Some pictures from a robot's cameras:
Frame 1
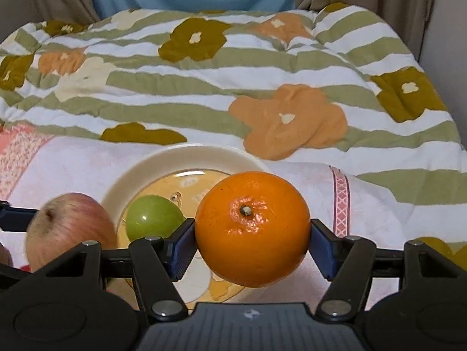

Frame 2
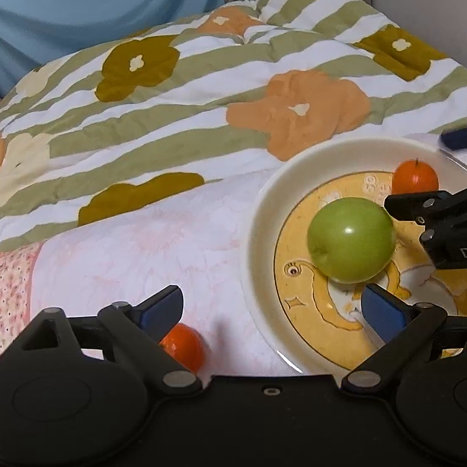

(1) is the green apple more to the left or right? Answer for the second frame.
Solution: Right
